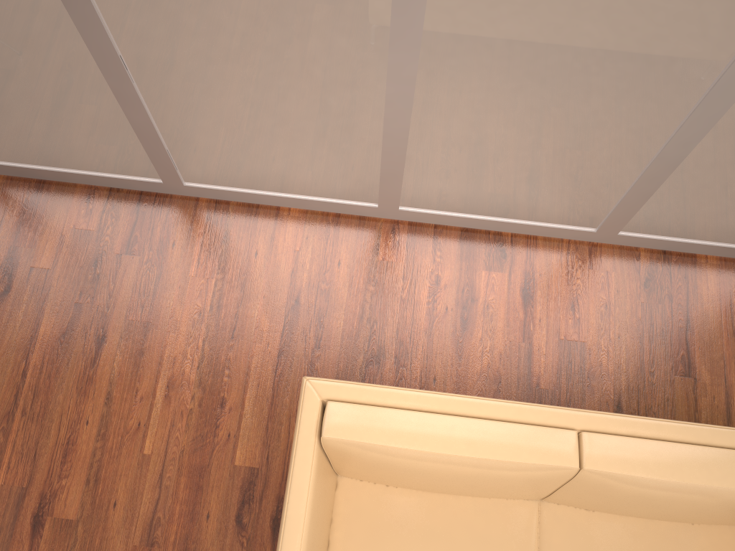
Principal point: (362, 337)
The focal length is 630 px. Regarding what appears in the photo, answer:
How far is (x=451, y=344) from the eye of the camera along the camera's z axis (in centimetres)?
290

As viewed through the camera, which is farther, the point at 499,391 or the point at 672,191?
the point at 499,391

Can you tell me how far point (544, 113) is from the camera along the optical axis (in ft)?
7.22

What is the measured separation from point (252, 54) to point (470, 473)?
5.05 ft

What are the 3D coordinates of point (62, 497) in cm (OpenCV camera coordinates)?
(-128, 68, 269)

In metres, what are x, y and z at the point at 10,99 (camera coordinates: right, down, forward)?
(-1.39, -0.94, 2.50)

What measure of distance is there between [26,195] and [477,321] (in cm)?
227

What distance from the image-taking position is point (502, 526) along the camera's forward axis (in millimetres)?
2286

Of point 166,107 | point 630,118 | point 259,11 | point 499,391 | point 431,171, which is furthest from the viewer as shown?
point 499,391

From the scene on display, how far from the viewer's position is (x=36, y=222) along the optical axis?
3.06 m

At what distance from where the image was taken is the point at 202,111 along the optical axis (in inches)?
95.5

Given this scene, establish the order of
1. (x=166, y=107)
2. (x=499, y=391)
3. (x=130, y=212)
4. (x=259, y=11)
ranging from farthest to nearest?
(x=130, y=212) > (x=499, y=391) > (x=166, y=107) > (x=259, y=11)

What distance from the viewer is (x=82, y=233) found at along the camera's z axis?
9.99 feet

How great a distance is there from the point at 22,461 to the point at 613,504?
7.83ft

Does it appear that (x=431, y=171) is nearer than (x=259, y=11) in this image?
No

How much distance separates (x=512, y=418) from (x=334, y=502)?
74 centimetres

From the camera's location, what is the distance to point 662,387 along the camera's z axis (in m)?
2.86

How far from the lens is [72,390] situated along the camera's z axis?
282cm

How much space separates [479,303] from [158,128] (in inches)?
62.4

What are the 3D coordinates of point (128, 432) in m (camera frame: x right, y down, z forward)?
(-1.03, 0.42, 2.77)

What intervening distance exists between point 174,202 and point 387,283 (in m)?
1.12

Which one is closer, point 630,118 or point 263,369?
point 630,118

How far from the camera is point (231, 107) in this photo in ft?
7.80
